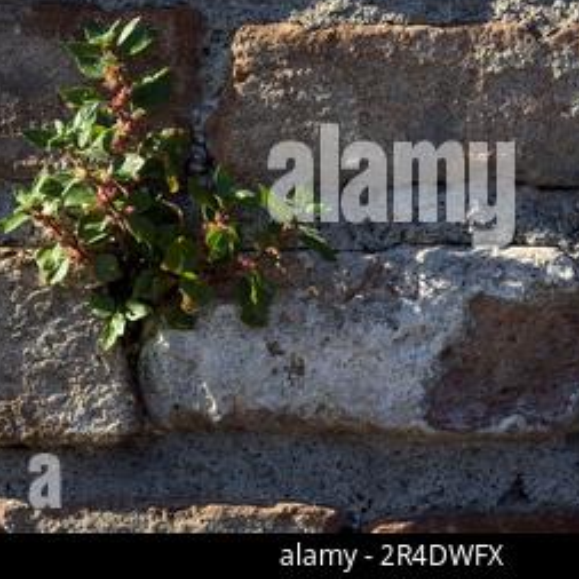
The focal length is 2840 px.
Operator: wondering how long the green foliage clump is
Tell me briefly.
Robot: Somewhere around 13.0 centimeters.
